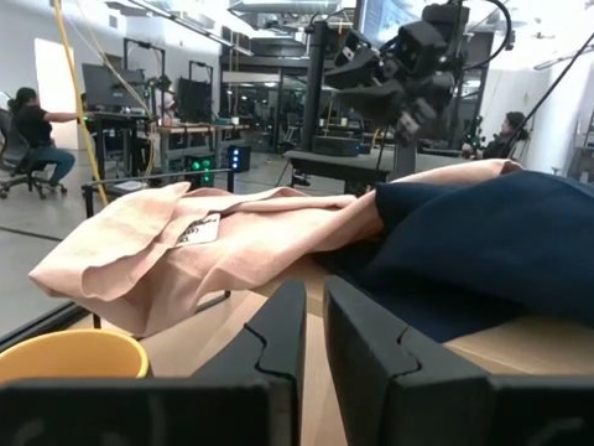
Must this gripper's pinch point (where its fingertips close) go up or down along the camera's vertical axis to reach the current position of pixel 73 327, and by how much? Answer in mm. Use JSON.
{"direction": "down", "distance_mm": 98}

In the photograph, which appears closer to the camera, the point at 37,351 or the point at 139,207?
the point at 37,351

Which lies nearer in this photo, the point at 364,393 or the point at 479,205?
the point at 364,393

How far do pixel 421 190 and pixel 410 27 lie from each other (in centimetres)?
35.1

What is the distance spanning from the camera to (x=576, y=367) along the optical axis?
211 mm

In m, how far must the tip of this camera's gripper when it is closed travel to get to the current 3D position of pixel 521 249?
0.137

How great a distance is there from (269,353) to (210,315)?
46.2 cm

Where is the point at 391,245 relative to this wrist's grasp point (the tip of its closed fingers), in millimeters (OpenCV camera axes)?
(48, -7, 119)

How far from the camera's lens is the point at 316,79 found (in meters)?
1.265

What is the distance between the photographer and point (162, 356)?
1.349 feet

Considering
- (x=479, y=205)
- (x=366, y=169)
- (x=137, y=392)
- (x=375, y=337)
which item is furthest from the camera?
(x=366, y=169)

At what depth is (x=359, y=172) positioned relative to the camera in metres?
1.233

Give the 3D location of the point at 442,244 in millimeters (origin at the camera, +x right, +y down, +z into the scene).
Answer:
(76, 11, 215)

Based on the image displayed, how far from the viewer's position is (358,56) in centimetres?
51.7

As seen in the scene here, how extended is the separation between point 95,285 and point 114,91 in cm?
407.5

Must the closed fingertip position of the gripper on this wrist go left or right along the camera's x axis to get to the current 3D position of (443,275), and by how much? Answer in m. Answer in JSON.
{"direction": "right", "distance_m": 0.075}

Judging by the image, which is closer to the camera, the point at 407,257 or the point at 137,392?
the point at 137,392

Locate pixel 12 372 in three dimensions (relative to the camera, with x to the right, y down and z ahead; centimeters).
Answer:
(-16.4, 8.6, 22.1)

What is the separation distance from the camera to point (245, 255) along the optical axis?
26.5cm

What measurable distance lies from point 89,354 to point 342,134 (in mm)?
1176

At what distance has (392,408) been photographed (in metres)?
0.060

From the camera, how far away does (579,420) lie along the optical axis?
0.122 feet

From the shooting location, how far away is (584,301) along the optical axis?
19.2 cm

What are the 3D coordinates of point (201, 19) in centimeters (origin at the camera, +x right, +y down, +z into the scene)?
(-115.0, -243.4, 473.4)

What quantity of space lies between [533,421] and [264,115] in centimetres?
485.8

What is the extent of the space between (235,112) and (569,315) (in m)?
4.767

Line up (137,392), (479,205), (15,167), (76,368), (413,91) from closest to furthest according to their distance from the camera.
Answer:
(137,392)
(479,205)
(76,368)
(413,91)
(15,167)
